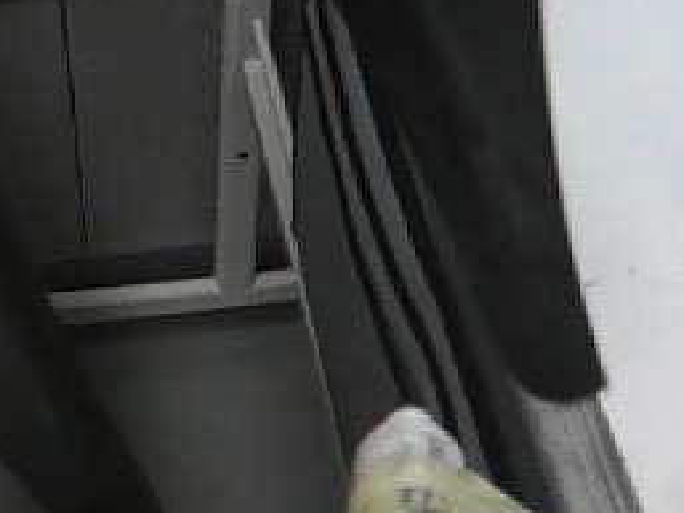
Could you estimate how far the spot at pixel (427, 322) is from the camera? 55.8 cm
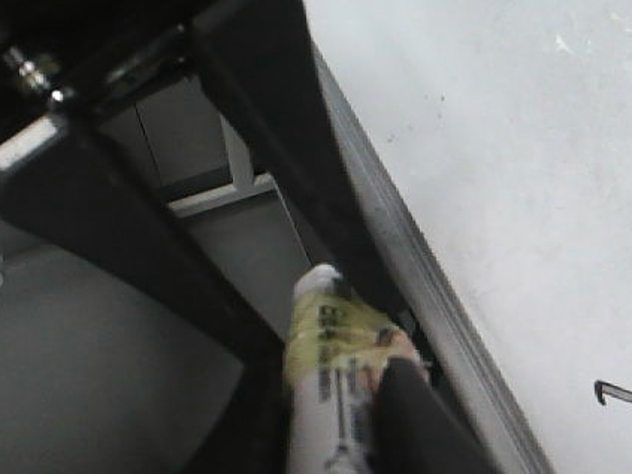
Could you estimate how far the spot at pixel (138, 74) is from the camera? 14.7 cm
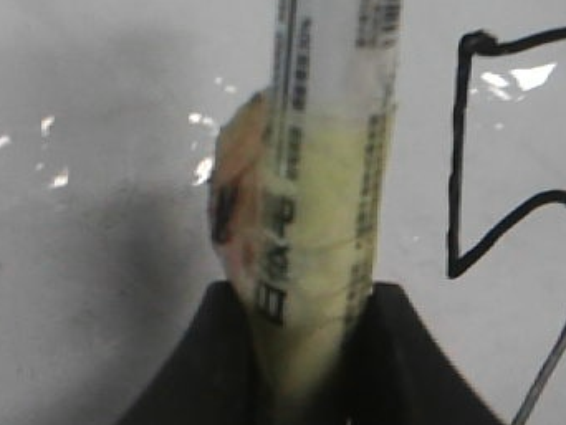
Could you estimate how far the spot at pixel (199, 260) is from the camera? 16.9 cm
